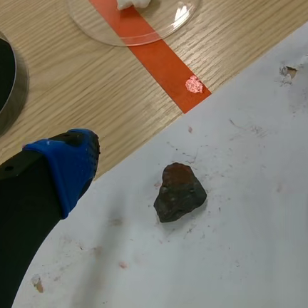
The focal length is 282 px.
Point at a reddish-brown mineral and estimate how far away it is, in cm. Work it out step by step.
Pixel: (179, 192)
Edges: (154, 203), (196, 178)
Size in the image = √((196 - 154)² + (203 - 178)²) = 49 px
True size ≈ 2.3 cm
Distance from the camera = focal length × true size / size in the image = 282 × 2.3 / 49 = 13.2 cm
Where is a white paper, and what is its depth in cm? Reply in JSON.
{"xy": [277, 244], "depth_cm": 13.5}
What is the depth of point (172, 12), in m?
0.18
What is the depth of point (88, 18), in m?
0.18
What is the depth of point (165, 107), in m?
0.16
